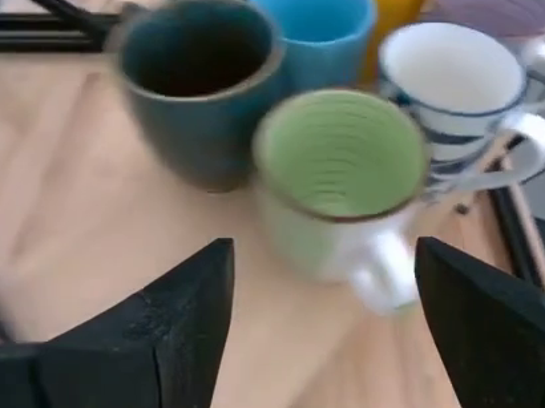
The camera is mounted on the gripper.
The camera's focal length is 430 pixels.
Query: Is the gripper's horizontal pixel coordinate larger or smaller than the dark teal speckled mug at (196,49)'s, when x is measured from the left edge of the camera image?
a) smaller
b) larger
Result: b
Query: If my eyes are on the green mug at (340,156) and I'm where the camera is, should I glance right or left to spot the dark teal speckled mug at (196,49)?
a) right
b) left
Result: b
